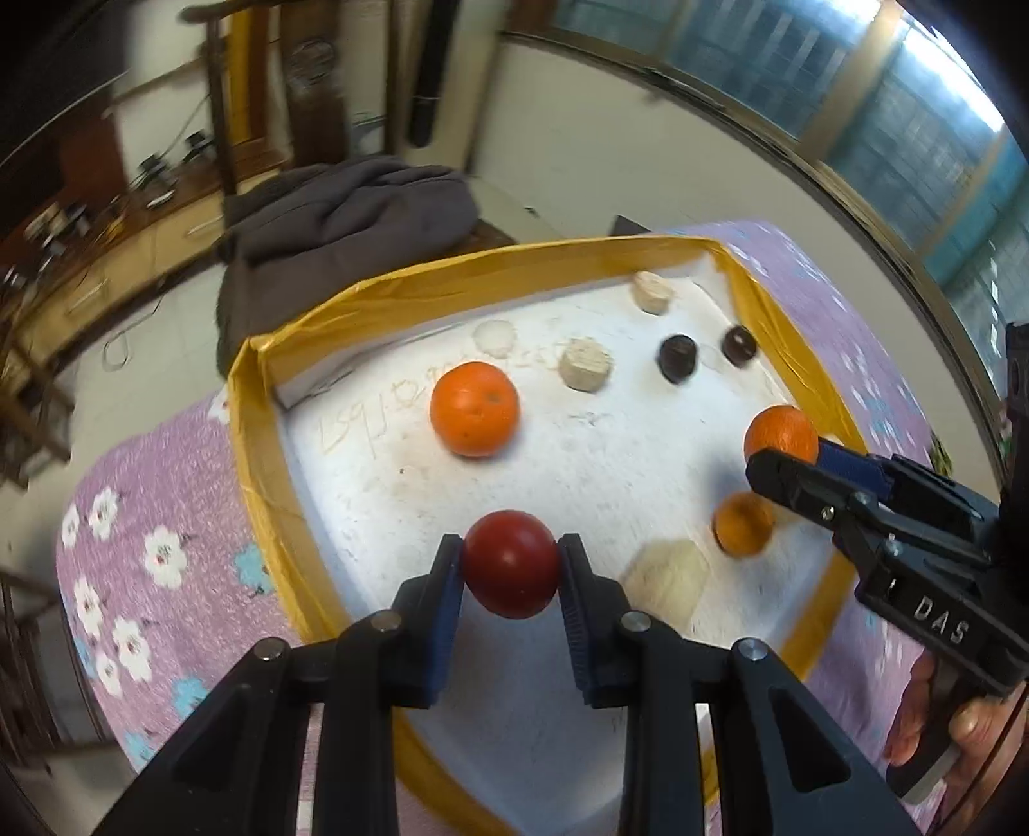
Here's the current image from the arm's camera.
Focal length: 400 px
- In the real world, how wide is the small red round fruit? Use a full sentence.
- The true width of the small red round fruit is 2.7 cm.
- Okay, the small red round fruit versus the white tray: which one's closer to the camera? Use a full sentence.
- The nearer to the camera, of the small red round fruit and the white tray, is the small red round fruit.
